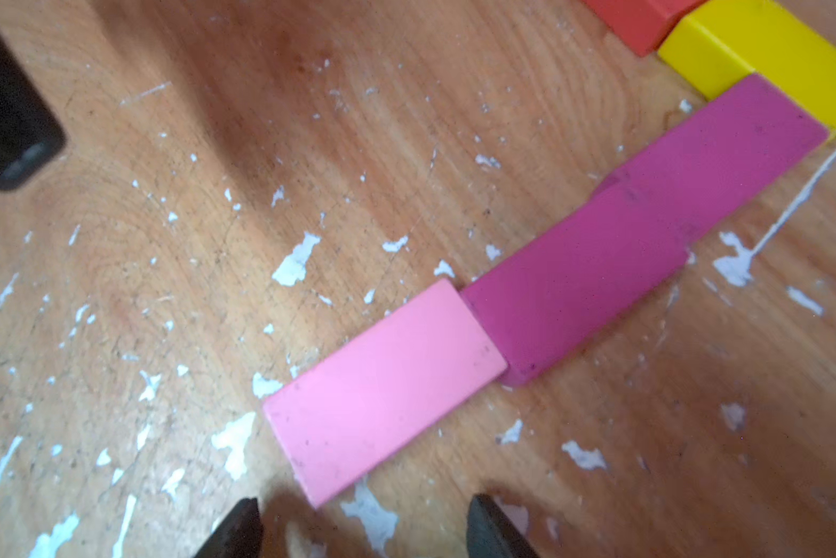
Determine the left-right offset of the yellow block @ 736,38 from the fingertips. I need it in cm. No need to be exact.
12 cm to the right to line up with the yellow block @ 736,38.
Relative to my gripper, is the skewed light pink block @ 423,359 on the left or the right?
Confirmed: right.
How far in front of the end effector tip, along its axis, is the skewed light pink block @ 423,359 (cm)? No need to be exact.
Close to 2 cm.
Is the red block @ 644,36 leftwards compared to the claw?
No
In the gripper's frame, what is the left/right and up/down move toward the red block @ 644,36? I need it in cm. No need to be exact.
To center the red block @ 644,36 on the tool axis, the gripper moves 10 cm to the right and 11 cm up.
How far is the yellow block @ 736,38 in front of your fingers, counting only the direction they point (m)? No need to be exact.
Approx. 0.08 m.
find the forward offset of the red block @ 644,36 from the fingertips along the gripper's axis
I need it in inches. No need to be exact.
The red block @ 644,36: 4 in.
